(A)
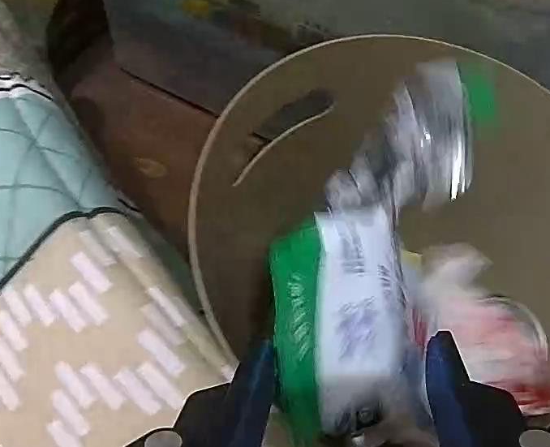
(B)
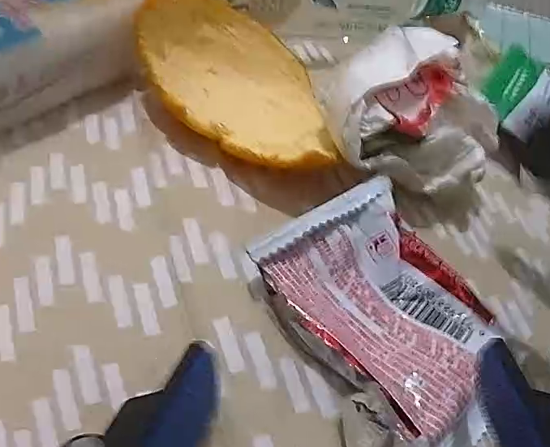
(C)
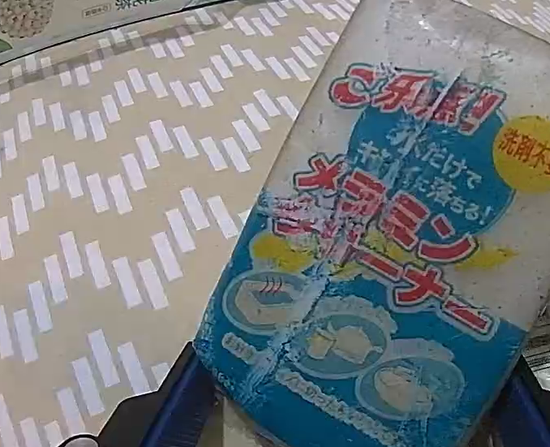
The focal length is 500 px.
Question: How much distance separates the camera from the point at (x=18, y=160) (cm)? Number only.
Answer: 16.4

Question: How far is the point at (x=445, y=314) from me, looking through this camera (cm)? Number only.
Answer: 8.8

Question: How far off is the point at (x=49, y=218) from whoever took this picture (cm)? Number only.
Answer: 15.2

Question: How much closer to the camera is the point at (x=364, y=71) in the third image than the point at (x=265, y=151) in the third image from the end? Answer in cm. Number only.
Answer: 14.9

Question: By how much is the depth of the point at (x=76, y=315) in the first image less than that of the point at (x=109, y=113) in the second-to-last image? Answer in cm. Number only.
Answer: 2.9

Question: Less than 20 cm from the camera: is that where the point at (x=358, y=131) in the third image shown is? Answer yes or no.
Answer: yes

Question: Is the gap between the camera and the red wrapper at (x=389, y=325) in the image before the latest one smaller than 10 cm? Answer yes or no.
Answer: no

